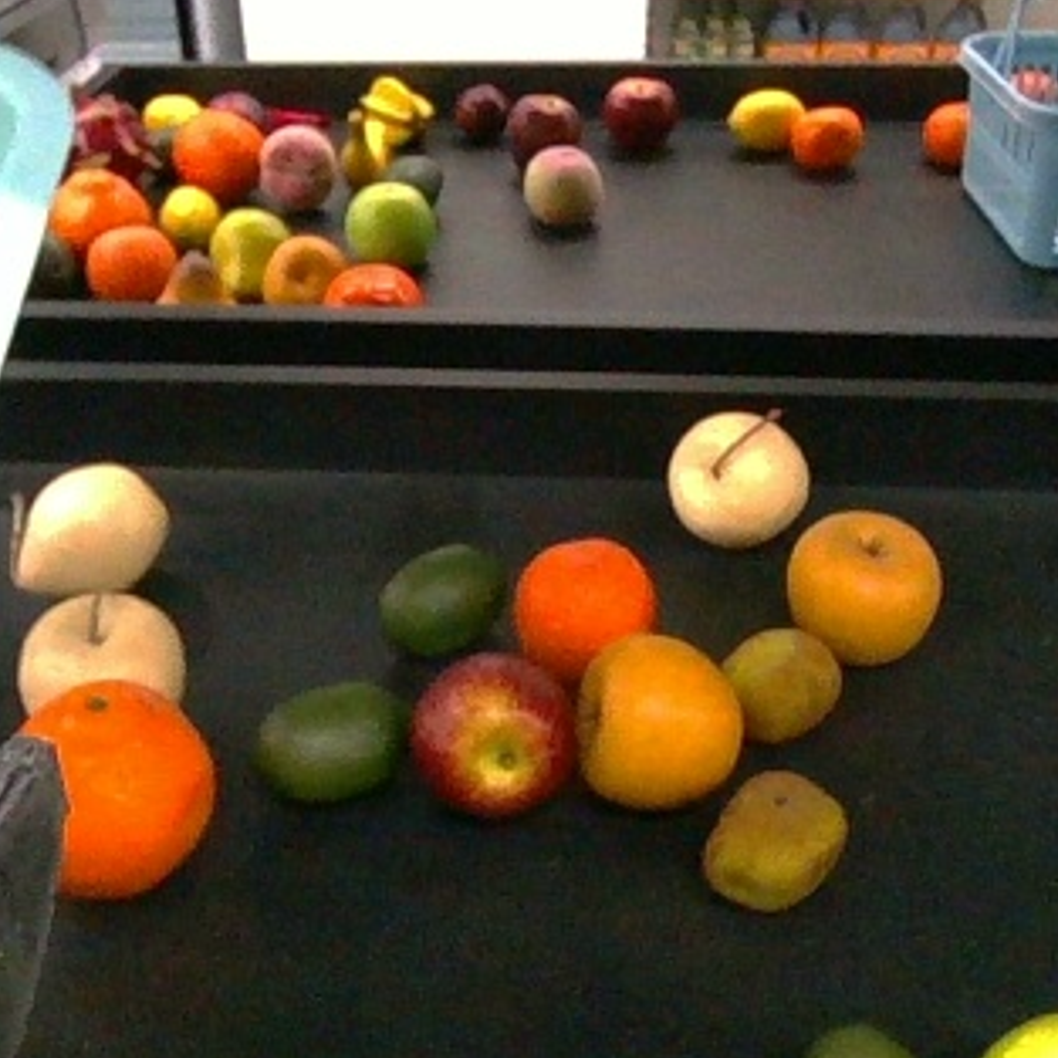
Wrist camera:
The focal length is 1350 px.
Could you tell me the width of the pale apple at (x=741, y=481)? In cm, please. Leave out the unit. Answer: 9.1
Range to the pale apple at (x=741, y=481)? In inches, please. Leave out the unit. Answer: 33.7
